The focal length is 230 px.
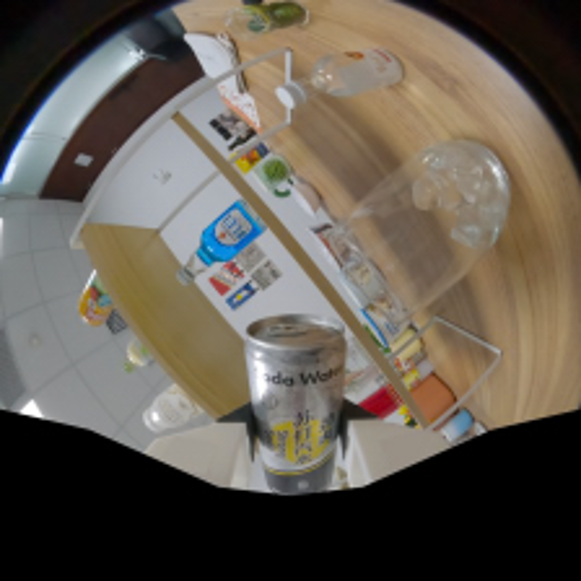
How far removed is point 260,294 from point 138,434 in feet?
5.367

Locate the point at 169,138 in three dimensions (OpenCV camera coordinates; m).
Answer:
(-1.318, -1.678, 1.764)

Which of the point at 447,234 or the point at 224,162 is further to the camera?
the point at 224,162

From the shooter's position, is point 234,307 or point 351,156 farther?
point 234,307

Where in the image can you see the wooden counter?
(429, 105)

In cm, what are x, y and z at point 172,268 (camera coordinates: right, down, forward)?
(-19.1, -3.8, 33.2)

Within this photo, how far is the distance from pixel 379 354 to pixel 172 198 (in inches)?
92.18

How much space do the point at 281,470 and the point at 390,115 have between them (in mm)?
289

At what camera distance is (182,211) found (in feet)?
6.302

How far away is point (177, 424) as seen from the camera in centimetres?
23.0

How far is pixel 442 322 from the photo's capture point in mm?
380

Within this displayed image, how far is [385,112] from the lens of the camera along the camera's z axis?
0.145 meters

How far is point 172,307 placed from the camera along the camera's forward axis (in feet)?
0.871

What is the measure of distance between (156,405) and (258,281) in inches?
71.86

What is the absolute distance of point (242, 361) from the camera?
33.2 centimetres

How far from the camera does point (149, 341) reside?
0.624 feet

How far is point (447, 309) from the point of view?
328 millimetres

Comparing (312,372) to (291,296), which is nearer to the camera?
(312,372)
